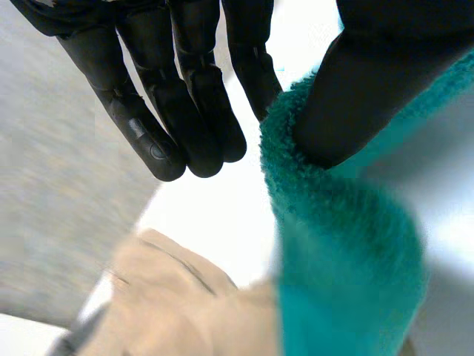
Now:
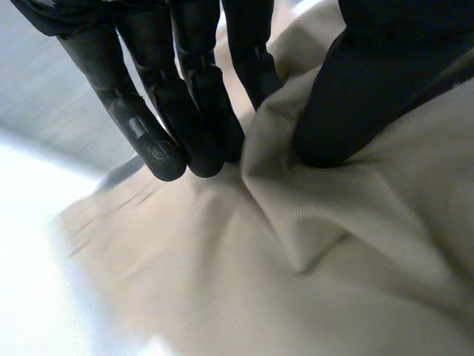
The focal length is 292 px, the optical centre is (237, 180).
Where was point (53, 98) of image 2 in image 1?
[9, 265]
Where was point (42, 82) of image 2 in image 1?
[0, 254]
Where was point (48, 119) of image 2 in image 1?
[2, 283]
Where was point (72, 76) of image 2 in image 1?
[30, 245]
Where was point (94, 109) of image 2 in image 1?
[48, 268]
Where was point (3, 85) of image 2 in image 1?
out of view
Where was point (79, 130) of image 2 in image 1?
[32, 289]
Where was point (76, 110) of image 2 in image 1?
[30, 271]
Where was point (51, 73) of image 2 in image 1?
[10, 245]
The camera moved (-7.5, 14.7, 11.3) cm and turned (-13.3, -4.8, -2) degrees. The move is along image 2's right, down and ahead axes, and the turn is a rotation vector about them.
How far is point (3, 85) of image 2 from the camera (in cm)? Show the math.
In image 1: out of view, so can't triangulate
Depth by eye ≈ 43.9 cm
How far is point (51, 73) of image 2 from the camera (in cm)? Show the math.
In image 1: (10, 245)
Lens distortion: small
With the camera's turn undone = (10, 245) rotated by (13.3, 4.8, 2) degrees = (50, 168)
Shift in y = 168 - 73 = 95 px
Pixels from centre = 168 - 180 = -12 px
Depth = (focal length · move down - pixels from centre · move ahead) / shift = (292 · 14.7 - (-12) · 11.3) / 95 = (4292.4 - (-135.6)) / 95 = 4428 / 95 = 46.6 cm
